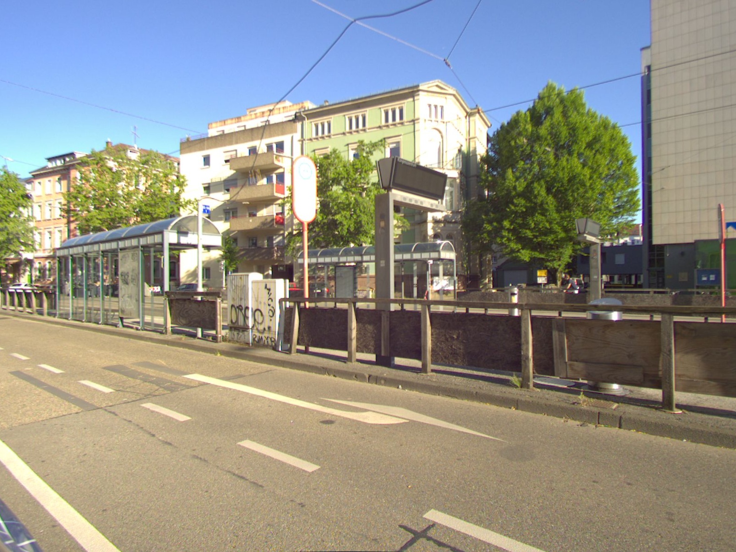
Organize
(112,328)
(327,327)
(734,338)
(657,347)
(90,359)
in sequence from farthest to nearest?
(112,328)
(90,359)
(327,327)
(657,347)
(734,338)

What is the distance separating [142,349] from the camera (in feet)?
32.2

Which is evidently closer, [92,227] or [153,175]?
[92,227]

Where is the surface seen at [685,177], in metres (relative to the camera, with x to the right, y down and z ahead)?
(22.50, -6.77, 33.28)

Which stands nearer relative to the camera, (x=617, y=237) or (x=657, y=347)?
(x=657, y=347)

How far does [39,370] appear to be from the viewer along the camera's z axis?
24.8ft

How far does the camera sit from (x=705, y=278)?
93.9 feet

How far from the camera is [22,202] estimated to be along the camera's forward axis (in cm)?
5561

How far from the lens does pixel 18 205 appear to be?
179ft

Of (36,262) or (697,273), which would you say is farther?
(36,262)

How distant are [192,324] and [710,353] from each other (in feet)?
30.9

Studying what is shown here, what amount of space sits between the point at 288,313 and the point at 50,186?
209ft

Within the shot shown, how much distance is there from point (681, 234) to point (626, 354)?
1366 inches

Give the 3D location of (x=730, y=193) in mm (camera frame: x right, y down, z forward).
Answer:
(24356, -5405, 31669)

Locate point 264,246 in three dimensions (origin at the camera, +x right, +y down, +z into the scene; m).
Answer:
(-9.63, -2.67, 42.24)

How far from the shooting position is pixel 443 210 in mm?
8283

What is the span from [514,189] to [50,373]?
2846cm

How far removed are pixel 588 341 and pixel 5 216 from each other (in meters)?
67.0

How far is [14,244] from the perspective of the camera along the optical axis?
53326 millimetres

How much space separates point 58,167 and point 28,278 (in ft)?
50.6

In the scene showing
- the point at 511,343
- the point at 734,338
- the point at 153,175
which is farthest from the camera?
the point at 153,175

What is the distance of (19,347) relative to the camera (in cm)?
1030

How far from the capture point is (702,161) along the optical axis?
3264 centimetres
